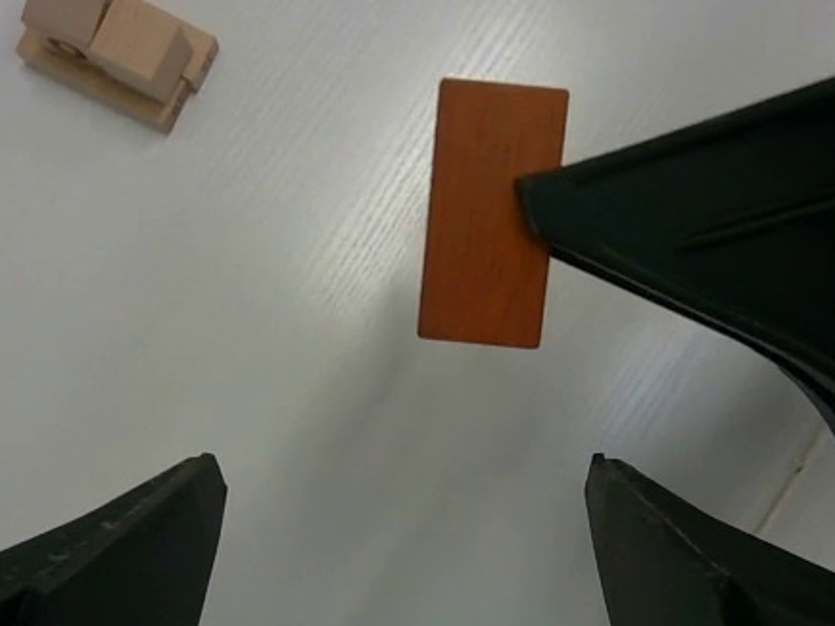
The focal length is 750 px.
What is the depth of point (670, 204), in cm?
16.1
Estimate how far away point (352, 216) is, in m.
0.38
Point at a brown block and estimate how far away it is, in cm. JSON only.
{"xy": [498, 131], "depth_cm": 16.8}
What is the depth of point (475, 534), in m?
0.39
